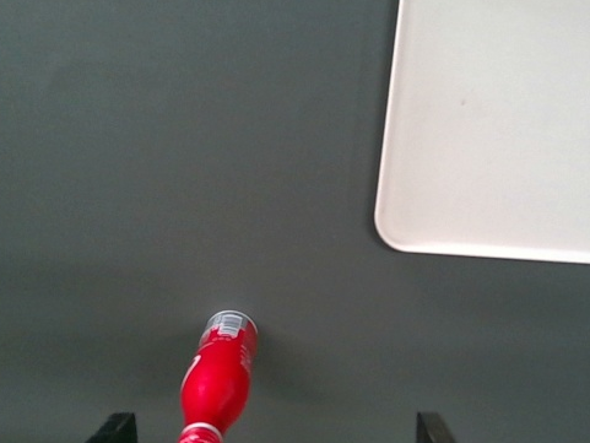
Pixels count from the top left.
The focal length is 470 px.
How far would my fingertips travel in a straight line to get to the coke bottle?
The gap is 8.4 inches.
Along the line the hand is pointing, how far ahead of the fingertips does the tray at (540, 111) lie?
That'd be 11.1 inches.
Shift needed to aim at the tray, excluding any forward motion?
Slide 8.7 inches right and 5.9 inches up.
